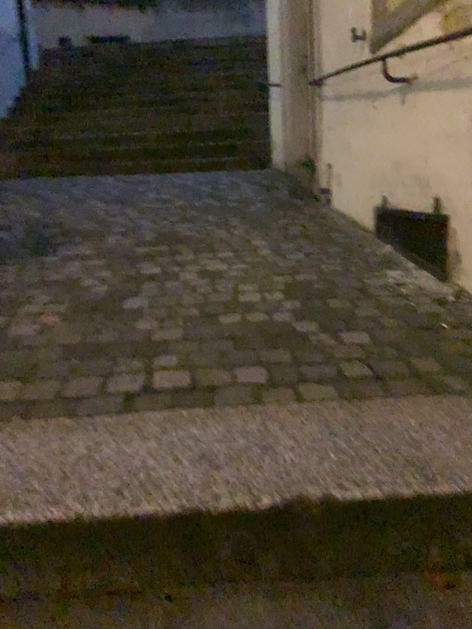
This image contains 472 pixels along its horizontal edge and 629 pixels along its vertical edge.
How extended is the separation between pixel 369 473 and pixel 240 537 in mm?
258

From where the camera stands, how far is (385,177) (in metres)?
2.61

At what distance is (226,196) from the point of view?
4.32 meters

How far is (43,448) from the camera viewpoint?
118cm

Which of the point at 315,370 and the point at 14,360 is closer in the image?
the point at 315,370

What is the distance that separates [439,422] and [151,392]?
671 millimetres

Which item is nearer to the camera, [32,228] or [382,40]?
[382,40]

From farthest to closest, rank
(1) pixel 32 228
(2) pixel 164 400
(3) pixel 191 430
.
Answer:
1. (1) pixel 32 228
2. (2) pixel 164 400
3. (3) pixel 191 430

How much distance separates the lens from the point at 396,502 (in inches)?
38.8

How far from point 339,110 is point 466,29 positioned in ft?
5.52

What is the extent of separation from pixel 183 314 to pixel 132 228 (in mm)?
1569

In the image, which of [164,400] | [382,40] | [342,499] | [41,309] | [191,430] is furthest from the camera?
[382,40]

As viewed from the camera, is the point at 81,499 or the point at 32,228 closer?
the point at 81,499

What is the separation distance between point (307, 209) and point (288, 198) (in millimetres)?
446

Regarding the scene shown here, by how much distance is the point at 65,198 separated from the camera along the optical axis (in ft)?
15.0

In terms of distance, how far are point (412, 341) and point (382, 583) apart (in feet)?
2.63

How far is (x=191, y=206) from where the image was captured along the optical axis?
3925 millimetres

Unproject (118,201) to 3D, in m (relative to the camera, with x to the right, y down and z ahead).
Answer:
(-0.88, -0.85, 4.29)

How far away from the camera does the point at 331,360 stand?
5.05 ft

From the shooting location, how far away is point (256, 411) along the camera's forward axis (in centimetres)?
132

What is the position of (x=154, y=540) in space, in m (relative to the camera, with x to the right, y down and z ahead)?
(-0.14, 0.40, 1.01)

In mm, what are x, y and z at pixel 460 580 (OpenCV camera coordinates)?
(394, 466, 1008)

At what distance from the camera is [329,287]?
215cm
